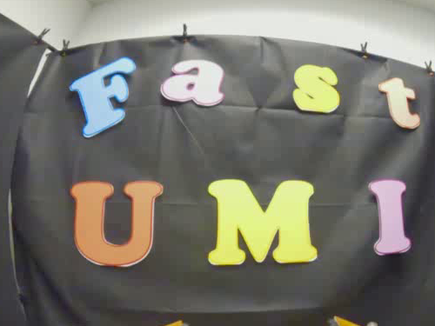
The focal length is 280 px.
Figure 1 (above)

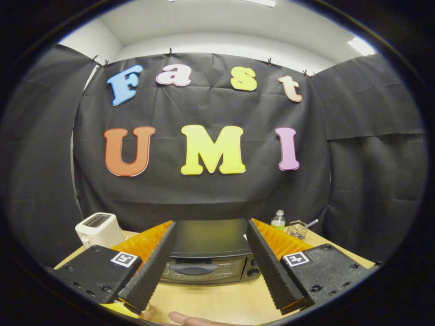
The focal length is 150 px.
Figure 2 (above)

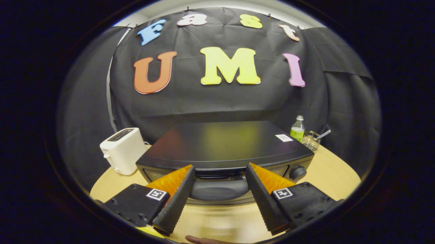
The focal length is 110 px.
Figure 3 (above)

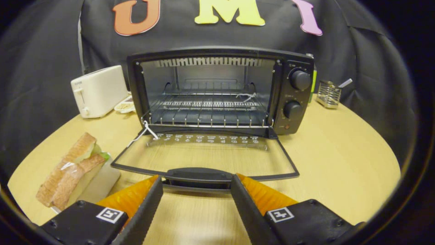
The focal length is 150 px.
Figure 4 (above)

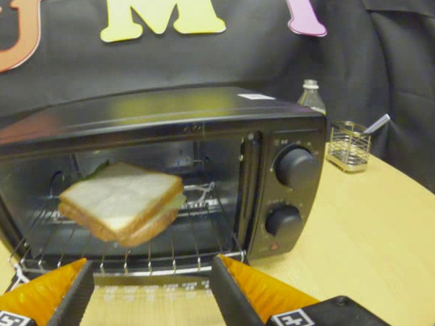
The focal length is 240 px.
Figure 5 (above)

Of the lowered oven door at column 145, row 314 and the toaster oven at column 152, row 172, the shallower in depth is the lowered oven door.
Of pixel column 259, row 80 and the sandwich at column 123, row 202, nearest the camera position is the sandwich at column 123, row 202.
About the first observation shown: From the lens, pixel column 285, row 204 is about 90.3 centimetres away.
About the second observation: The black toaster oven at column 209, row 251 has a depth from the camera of 29.9 centimetres.
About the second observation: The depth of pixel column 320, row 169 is 90.5 centimetres.
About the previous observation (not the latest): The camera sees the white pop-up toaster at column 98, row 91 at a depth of 35.1 centimetres.
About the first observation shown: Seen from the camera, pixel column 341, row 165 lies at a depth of 98.0 centimetres.
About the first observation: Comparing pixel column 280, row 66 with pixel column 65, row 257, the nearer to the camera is pixel column 65, row 257.
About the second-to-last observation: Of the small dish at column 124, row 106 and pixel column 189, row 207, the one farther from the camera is the small dish at column 124, row 106.
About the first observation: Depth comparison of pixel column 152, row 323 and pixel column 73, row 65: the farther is pixel column 73, row 65.
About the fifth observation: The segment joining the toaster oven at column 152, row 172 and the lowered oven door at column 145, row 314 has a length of 17.7 centimetres.
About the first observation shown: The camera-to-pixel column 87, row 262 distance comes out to 78.8 centimetres.
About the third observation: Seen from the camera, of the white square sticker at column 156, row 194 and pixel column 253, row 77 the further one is pixel column 253, row 77.
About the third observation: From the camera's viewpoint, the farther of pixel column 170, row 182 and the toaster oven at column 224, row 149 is the toaster oven at column 224, row 149.
